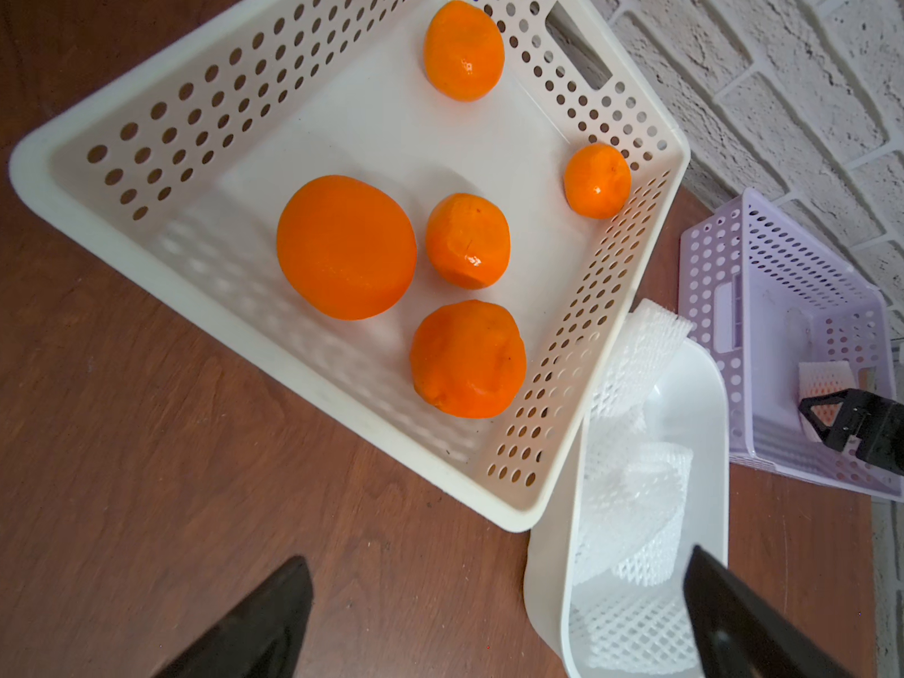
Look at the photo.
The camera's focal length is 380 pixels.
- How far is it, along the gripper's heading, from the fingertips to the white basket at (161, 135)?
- Roughly 13.4 cm.
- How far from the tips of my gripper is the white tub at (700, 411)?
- The fingertips are 30.8 cm from the white tub at (700, 411).
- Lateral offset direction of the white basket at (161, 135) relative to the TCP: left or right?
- Left.
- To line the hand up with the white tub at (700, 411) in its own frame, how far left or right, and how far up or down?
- Aligning the claw with the white tub at (700, 411) in the gripper's frame takes 18.1 cm to the right and 11.4 cm down.
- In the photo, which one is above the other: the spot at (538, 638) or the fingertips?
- The fingertips appear above the spot at (538, 638) in the photo.
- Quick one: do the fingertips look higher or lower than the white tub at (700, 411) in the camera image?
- In the camera image, the fingertips appear lower than the white tub at (700, 411).
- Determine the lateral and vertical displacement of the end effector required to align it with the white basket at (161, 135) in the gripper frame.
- To center the white basket at (161, 135) on the tool axis, the gripper moves 15.5 cm to the left and 9.1 cm up.
